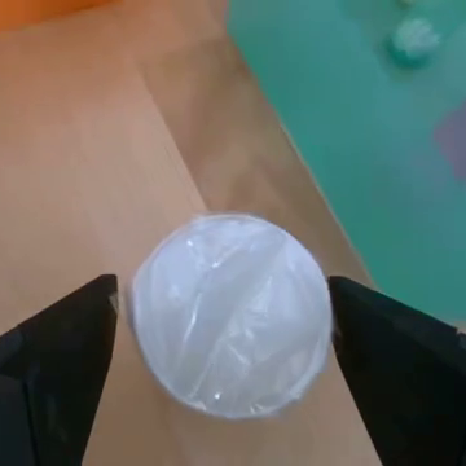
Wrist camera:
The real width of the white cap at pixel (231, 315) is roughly 5cm.
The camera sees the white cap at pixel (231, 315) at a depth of 9cm.
